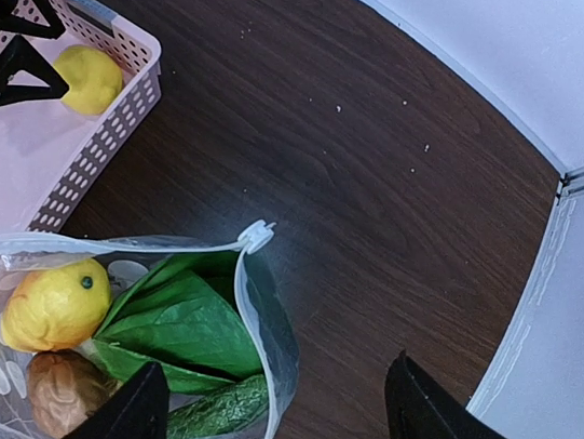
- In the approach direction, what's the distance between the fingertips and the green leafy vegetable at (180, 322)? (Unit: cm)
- That'd be 6.4 centimetres.
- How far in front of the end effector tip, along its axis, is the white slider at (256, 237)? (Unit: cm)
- Roughly 8.0 centimetres.
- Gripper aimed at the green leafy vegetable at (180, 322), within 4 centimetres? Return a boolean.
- False
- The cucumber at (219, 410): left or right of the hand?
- From what I can see, left.
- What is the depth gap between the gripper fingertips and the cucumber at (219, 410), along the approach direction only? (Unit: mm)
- That'd be 30 millimetres.
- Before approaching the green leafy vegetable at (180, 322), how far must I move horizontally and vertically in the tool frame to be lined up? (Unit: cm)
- It's 4.7 centimetres left and 4.3 centimetres down in the gripper's frame.
